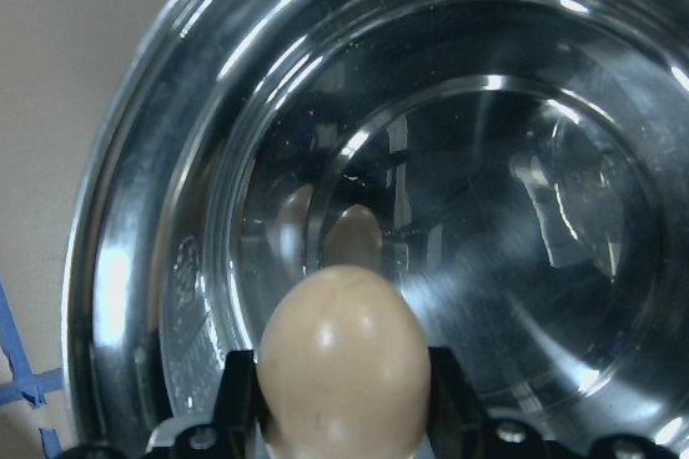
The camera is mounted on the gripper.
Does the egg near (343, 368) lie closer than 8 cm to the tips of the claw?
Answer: Yes.
